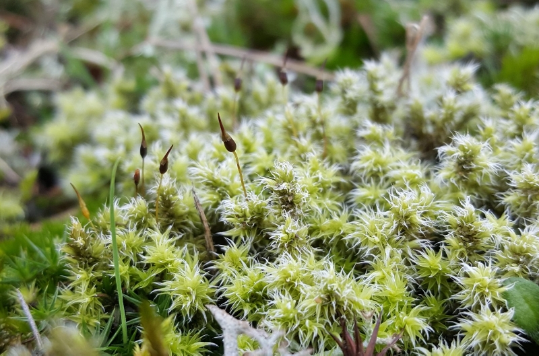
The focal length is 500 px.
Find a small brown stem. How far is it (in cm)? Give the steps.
Location: (247, 56)
Opposite edges: (137, 46), (332, 73)
Span in the image = √((332 - 137)² + (73 - 46)²) = 197 px
Physical span ≈ 2.8 cm
Distance = focal length × physical span / span in the image = 500 × 2.8 / 197 = 7.1 cm
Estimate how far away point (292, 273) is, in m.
0.038
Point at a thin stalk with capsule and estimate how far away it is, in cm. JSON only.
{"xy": [143, 155], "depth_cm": 4.3}
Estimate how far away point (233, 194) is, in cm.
4.5
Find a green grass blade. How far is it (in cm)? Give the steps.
Location: (116, 255)
Opposite edges: (116, 159), (123, 342)
Span in the image = √((123 - 116)² + (342 - 159)²) = 183 px
Physical span ≈ 1.4 cm
Distance = focal length × physical span / span in the image = 500 × 1.4 / 183 = 3.8 cm
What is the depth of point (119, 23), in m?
0.086
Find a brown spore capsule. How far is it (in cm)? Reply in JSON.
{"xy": [226, 137], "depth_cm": 4.1}
